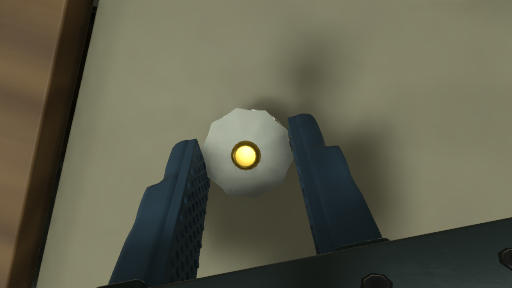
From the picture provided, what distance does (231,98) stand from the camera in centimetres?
22.5

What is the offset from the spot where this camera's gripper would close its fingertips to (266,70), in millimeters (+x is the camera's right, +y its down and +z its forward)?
(10, -46, 69)

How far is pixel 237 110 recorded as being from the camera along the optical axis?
145 millimetres

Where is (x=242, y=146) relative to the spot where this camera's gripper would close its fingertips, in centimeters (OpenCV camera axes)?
(-0.2, -0.1, -1.3)

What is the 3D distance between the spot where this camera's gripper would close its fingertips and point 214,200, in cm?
8.9

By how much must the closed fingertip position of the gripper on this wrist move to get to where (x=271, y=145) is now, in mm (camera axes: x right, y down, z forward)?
(10, -1, -10)

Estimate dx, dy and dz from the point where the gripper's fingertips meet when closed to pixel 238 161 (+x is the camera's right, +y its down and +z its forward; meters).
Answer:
(-0.003, 0.005, -0.012)

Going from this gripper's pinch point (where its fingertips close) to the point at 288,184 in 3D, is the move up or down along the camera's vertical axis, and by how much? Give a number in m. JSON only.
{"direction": "down", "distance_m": 0.023}

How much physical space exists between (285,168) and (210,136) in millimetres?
32

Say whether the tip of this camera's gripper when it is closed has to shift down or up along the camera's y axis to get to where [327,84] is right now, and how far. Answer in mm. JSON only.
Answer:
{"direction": "up", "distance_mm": 37}

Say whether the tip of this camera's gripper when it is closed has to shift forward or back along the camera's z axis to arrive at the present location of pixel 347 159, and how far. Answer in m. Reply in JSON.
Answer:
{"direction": "forward", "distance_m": 0.072}

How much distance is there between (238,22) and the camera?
220mm

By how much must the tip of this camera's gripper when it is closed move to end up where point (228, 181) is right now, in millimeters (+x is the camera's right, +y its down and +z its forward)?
(-7, 13, -6)

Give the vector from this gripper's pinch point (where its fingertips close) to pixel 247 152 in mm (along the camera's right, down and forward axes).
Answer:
(0, 1, -13)

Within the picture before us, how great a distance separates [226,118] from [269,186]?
0.104 ft

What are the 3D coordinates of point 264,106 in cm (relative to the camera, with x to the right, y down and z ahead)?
(0.5, -2.3, 22.4)

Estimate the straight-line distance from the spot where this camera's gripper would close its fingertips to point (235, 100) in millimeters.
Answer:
78

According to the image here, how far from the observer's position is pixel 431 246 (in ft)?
0.198

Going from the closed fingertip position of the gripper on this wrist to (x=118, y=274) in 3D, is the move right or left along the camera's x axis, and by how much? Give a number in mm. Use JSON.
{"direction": "left", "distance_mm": 30}

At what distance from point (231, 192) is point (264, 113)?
0.034m
